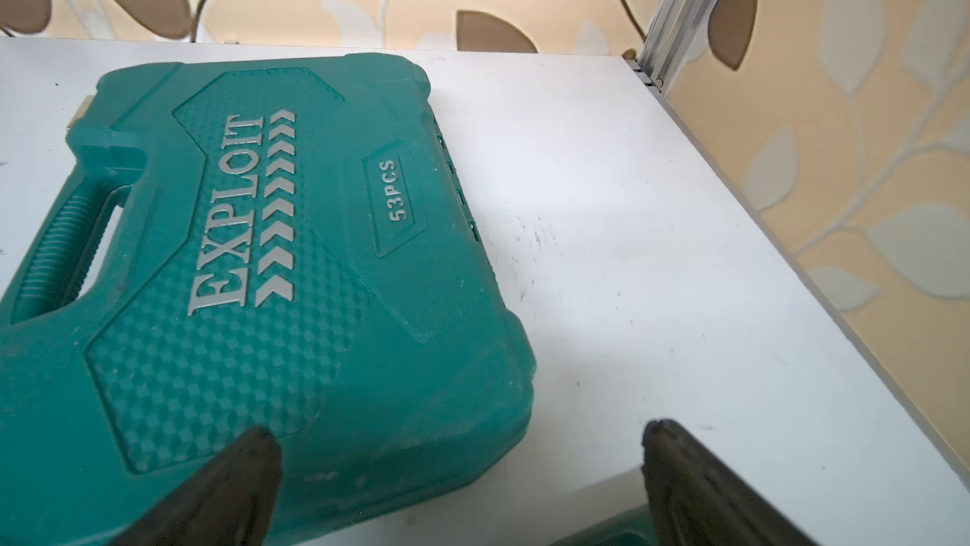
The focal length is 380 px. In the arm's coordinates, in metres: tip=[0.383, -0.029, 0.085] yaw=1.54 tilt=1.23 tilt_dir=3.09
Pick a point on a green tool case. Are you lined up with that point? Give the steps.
Green tool case: at (291, 301)
Going straight down, the gripper lands at: (451, 515)
Gap right in the image ~ -0.065 m
Gap up in the image ~ 0.050 m
Image right, in the arm's axes = (cos(yaw), sin(yaw)) = (cos(1.54), sin(1.54)) = (0.031, 1.000)
Image up, in the arm's axes = (-sin(yaw), cos(yaw)) = (-1.000, 0.031)
Move = gap right * image right + gap up * image up = -0.065 * (0.031, 1.000) + 0.050 * (-1.000, 0.031) = (-0.052, -0.063) m
Goal = tip + move = (0.383, -0.029) + (-0.052, -0.063) = (0.331, -0.092) m
Length of the move = sqrt((-0.052)**2 + (-0.063)**2) = 0.082 m
Lined up (within 0.02 m)? 0.082 >= 0.02, so no
